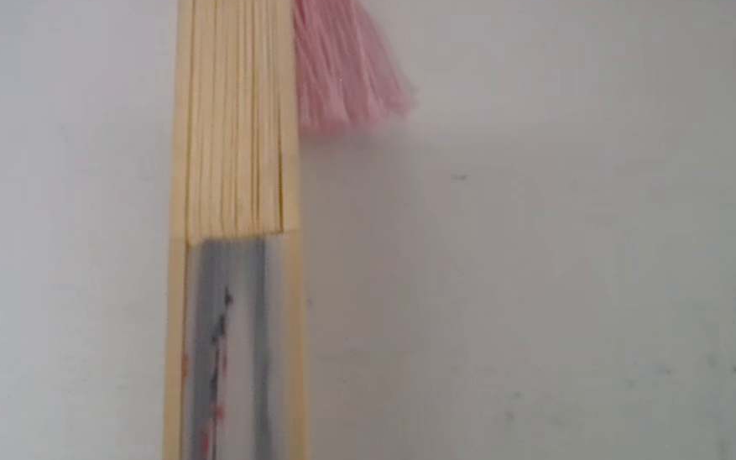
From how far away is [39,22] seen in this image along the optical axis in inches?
5.59

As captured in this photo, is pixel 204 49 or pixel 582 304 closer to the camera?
pixel 204 49

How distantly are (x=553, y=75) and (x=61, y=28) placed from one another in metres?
0.123

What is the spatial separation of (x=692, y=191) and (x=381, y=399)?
0.083 metres

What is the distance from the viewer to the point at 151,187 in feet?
0.435

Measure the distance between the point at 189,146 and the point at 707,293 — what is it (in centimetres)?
11.6

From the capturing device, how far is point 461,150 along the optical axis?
0.147 meters

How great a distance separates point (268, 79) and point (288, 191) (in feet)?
0.070

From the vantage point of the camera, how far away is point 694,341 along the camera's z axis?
0.141m

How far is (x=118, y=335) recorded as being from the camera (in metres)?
0.121

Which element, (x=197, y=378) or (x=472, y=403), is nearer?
(x=197, y=378)

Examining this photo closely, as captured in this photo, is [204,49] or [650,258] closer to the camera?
[204,49]

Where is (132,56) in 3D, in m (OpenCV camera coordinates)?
(-0.061, -0.041, 0.142)

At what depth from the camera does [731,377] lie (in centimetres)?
14.0

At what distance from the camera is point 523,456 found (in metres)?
0.127

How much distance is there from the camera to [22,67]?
138 mm

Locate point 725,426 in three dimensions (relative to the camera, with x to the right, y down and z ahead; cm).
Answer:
(7.3, 4.0, 13.6)
